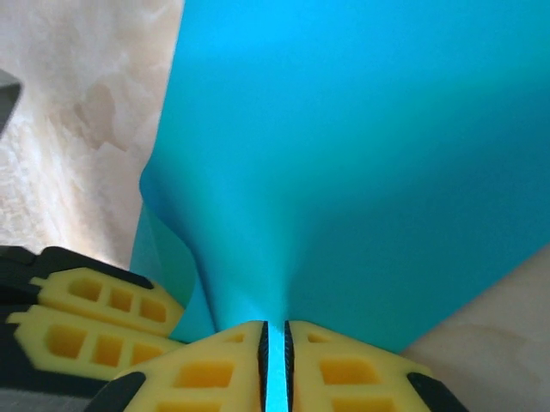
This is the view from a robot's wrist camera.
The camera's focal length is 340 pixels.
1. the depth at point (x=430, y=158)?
about 6.1 cm
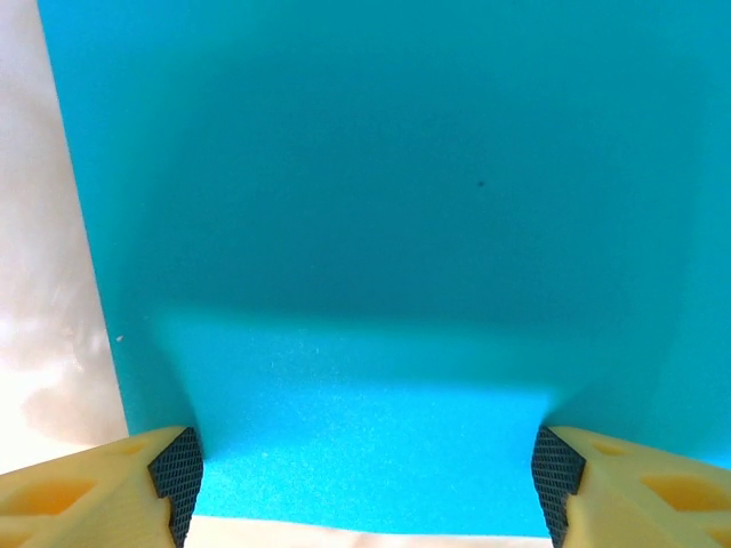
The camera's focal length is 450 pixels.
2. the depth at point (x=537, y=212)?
about 7.2 cm
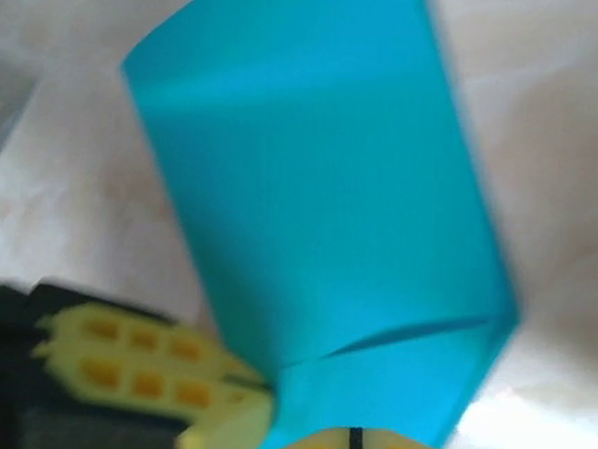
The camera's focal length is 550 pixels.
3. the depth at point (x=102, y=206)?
about 21.3 cm
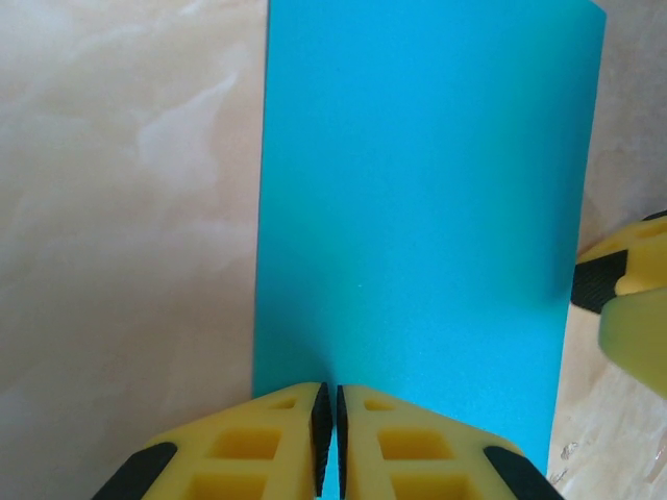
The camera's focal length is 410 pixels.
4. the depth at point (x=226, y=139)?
about 7.4 cm
